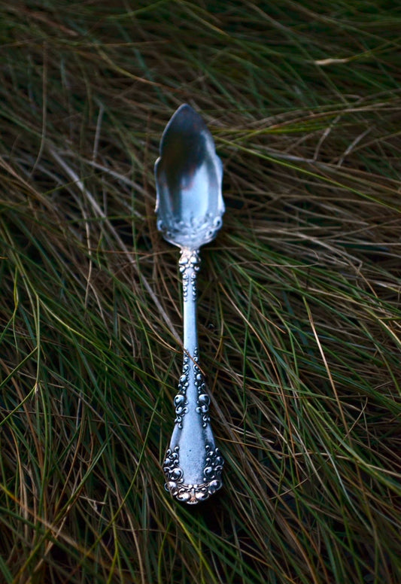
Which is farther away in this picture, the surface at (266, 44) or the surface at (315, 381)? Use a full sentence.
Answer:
Out of the surface at (266, 44) and the surface at (315, 381), the one further from the camera is the surface at (266, 44).
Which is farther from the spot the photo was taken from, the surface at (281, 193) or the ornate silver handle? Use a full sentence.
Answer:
Between the surface at (281, 193) and the ornate silver handle, the object deeper in the scene is the surface at (281, 193).
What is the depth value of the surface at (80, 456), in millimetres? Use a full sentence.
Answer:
The camera sees the surface at (80, 456) at a depth of 282 millimeters.
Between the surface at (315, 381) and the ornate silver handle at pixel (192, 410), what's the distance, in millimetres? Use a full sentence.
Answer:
The distance separating the surface at (315, 381) and the ornate silver handle at pixel (192, 410) is roughly 53 millimeters.
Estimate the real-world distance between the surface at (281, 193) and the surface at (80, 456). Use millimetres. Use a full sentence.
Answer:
The straight-line distance between the surface at (281, 193) and the surface at (80, 456) is 154 millimeters.
